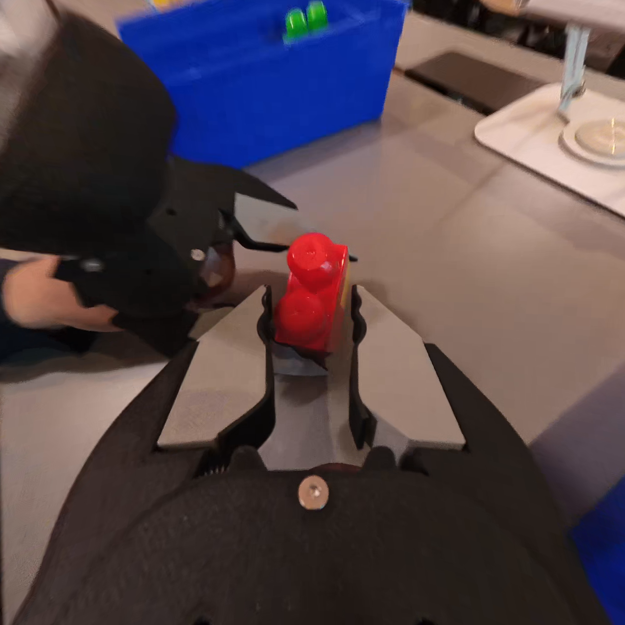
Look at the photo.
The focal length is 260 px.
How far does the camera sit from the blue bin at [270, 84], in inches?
I'd say 10.3 in.
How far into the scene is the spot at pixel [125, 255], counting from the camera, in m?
I'd say 0.118 m.
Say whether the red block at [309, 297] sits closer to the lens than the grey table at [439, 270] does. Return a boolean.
True
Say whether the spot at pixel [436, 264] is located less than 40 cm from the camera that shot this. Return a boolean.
True
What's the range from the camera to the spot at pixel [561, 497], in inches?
The depth is 6.0 in.
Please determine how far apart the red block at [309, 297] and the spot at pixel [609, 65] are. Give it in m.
About 2.921 m apart.
